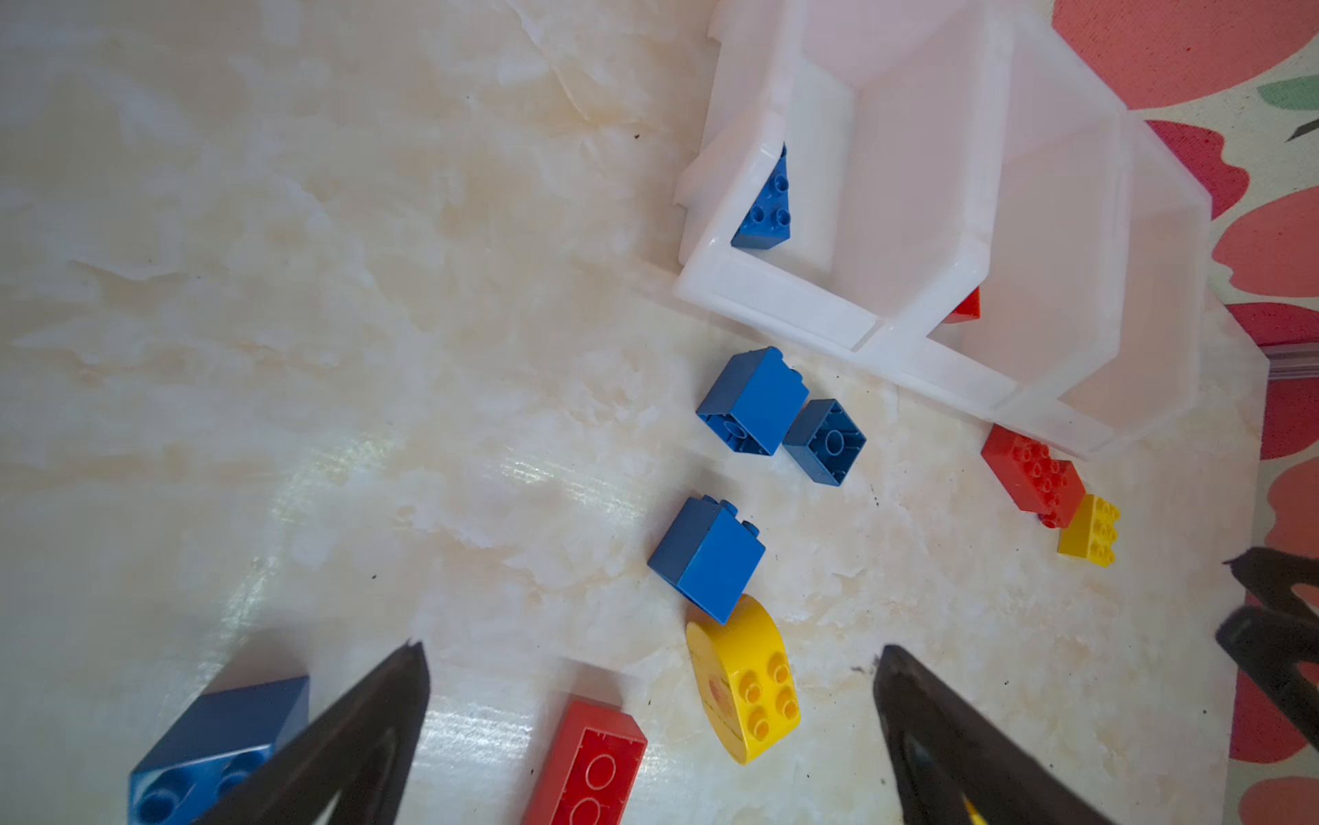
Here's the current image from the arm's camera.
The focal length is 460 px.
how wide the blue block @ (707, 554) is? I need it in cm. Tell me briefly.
Side to side, the width of the blue block @ (707, 554) is about 4.2 cm.
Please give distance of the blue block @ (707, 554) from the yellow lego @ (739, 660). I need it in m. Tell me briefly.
Between the blue block @ (707, 554) and the yellow lego @ (739, 660), the distance is 0.045 m.
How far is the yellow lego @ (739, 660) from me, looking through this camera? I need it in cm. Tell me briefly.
In this image, the depth of the yellow lego @ (739, 660) is roughly 20.1 cm.
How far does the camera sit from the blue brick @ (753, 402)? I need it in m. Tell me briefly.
The distance from the camera to the blue brick @ (753, 402) is 0.214 m.
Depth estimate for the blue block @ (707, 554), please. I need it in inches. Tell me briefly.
The blue block @ (707, 554) is at a depth of 7.9 in.
